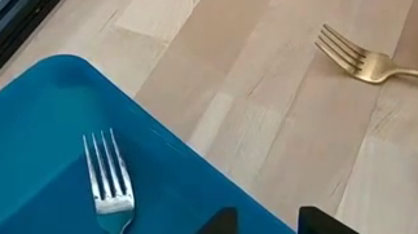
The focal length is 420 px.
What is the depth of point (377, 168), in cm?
23.5
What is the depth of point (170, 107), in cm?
26.5
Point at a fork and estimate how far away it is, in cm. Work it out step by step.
Location: (110, 190)
Edge pixels: (98, 213), (133, 206)
Span in pixels = sqrt((133 - 98)^2 + (213 - 206)^2) = 36 px
Physical span ≈ 2.0 cm
Depth = focal length * physical span / span in pixels = 420 * 2.0 / 36 = 23.3 cm
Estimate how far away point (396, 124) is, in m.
0.248
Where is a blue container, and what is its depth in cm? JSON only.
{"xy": [5, 211], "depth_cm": 23.2}
